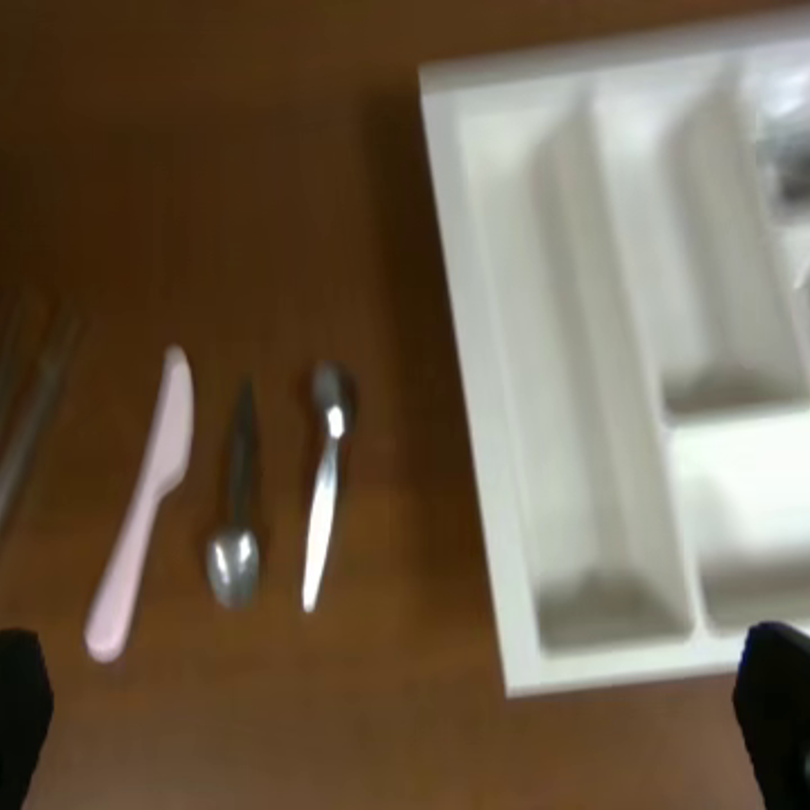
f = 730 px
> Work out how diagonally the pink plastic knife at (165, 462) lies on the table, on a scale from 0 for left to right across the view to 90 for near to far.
78 degrees
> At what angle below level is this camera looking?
75 degrees
